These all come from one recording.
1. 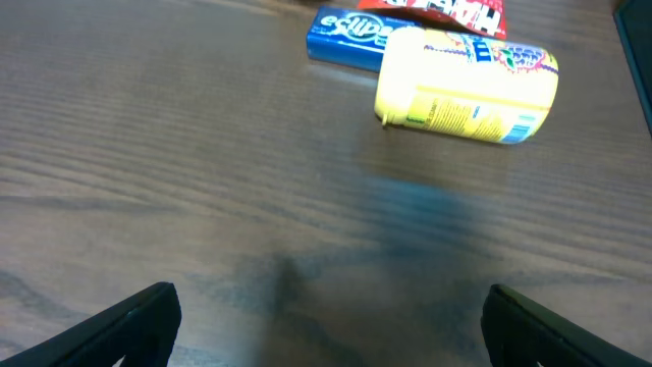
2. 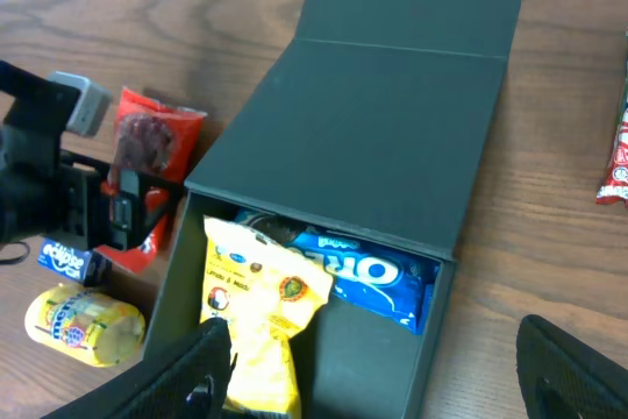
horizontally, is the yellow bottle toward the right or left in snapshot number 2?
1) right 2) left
2
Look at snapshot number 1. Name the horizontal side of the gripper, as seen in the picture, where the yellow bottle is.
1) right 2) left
1
